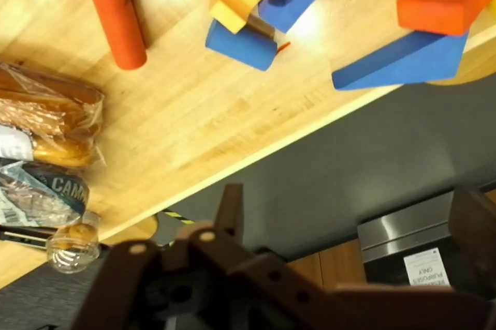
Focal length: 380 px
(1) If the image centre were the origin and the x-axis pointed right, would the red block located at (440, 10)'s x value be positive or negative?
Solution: positive
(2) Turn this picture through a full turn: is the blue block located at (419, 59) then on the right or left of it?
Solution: right
